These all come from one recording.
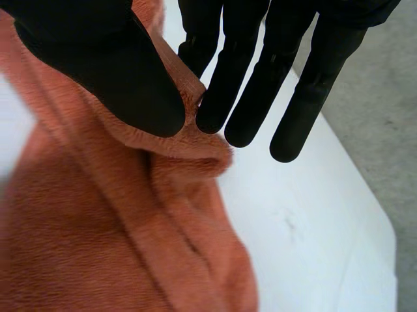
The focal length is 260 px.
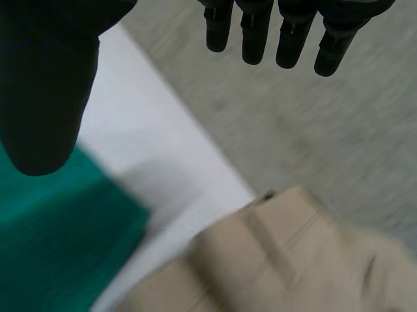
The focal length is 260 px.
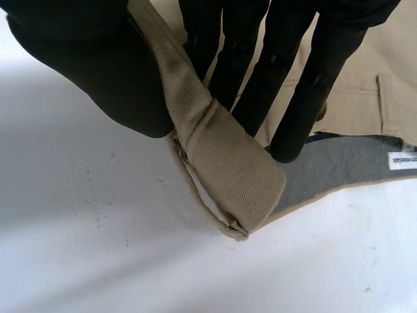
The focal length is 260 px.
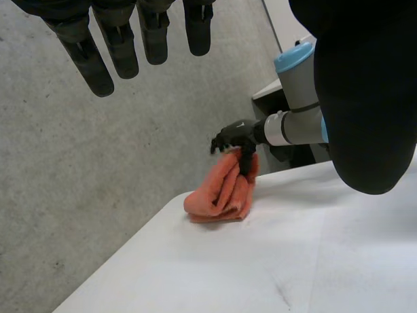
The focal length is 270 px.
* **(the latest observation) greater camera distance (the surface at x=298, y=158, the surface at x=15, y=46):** surface at x=298, y=158
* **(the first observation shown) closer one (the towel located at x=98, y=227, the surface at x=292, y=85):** towel located at x=98, y=227
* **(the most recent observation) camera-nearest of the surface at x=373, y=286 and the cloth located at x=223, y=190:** surface at x=373, y=286
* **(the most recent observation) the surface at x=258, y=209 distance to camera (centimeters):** 59
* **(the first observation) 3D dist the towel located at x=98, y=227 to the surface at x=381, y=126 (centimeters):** 62
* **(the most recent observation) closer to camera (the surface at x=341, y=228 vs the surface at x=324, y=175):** surface at x=341, y=228
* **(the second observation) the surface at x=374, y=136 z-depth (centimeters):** 50
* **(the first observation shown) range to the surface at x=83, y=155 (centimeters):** 19
